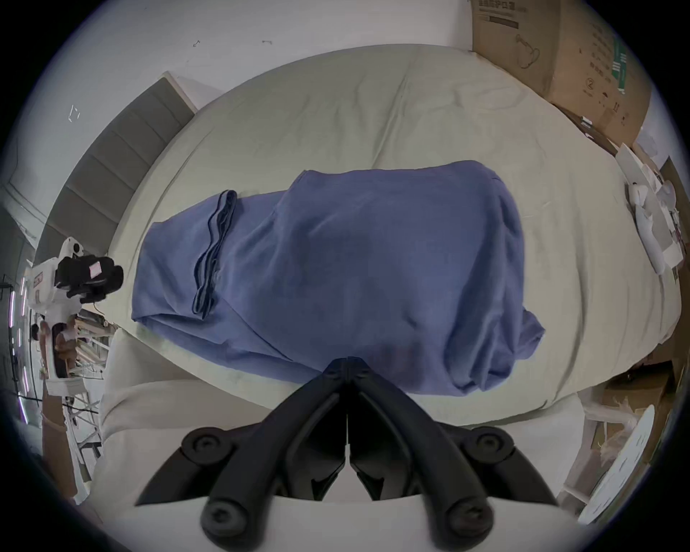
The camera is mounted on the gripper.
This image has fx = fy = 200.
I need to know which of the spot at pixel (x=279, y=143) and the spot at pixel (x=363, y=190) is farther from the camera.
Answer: The spot at pixel (x=279, y=143)
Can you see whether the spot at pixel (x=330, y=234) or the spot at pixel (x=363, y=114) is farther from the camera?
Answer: The spot at pixel (x=363, y=114)
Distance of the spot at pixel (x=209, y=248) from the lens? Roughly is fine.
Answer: 0.17 metres
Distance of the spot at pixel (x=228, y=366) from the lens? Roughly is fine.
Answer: 0.15 metres
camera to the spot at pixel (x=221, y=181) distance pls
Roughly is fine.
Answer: 0.25 metres
